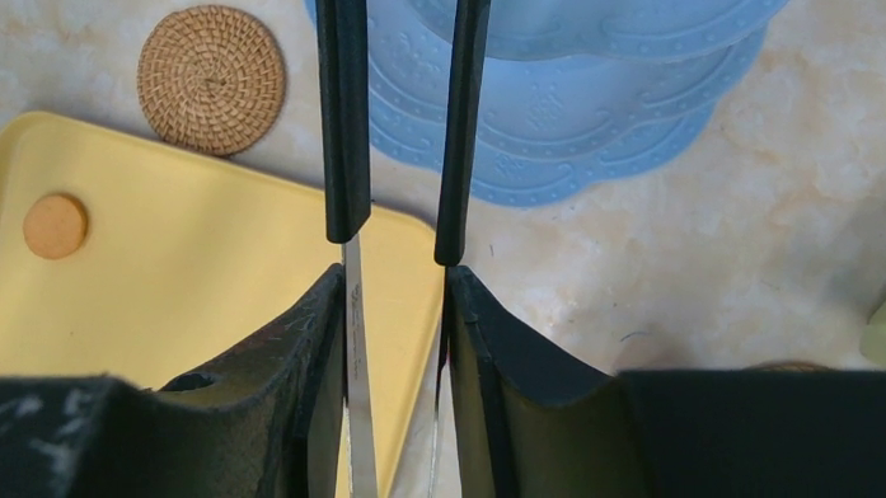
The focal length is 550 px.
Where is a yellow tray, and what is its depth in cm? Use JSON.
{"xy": [205, 253], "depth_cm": 35.5}
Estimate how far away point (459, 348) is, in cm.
12.0
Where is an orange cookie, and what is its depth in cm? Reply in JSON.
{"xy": [55, 221], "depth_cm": 35.5}
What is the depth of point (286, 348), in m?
0.09
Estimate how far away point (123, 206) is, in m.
0.36
